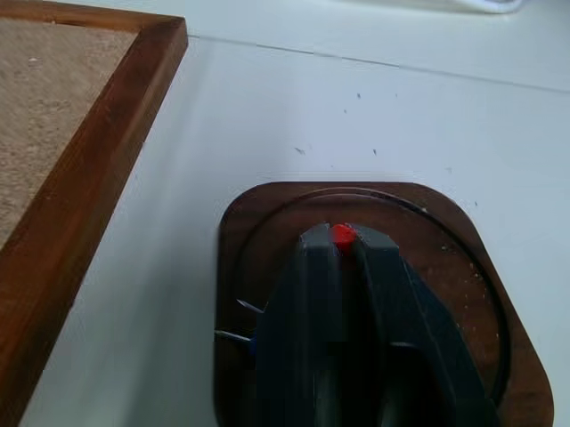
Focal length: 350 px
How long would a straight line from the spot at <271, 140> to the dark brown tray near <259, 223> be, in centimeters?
5.3
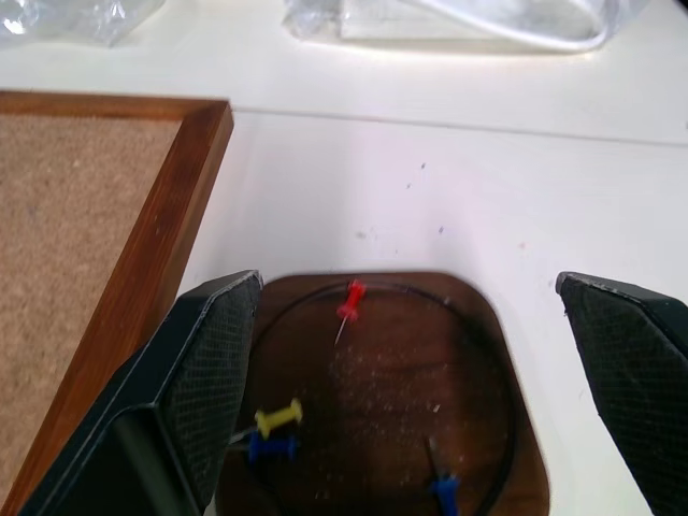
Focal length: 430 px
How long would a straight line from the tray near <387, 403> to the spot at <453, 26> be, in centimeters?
25.9
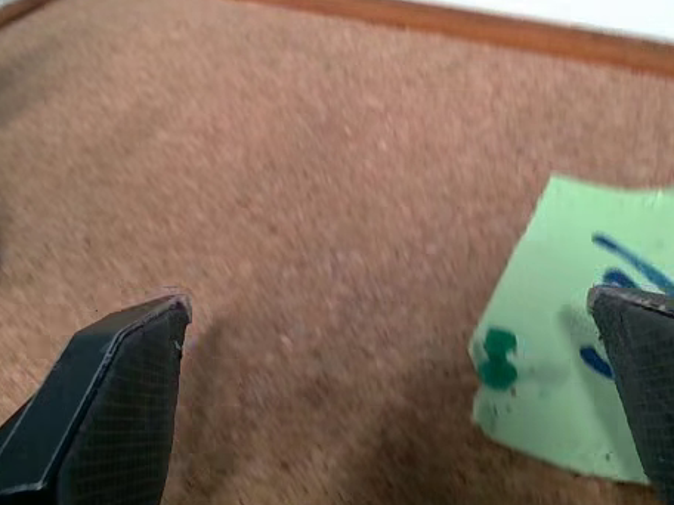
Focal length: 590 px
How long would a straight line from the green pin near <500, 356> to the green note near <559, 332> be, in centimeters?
1.4
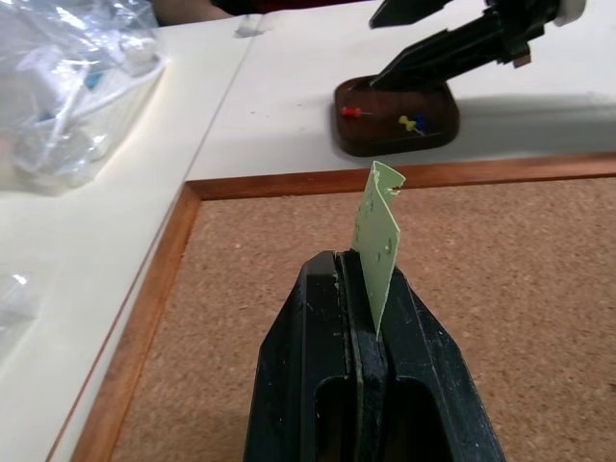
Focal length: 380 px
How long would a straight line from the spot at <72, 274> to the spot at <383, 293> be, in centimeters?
26.3
